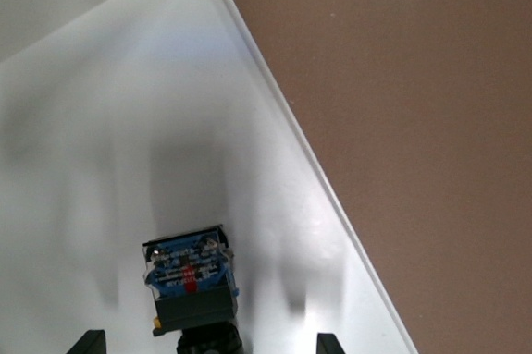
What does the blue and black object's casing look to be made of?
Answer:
plastic, partly clear
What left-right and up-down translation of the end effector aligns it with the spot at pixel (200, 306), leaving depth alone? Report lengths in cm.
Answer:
left 0.5 centimetres, up 2.1 centimetres
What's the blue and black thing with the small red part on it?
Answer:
some kind of electrical component, maybe a relay
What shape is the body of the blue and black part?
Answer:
boxy, roughly rectangular
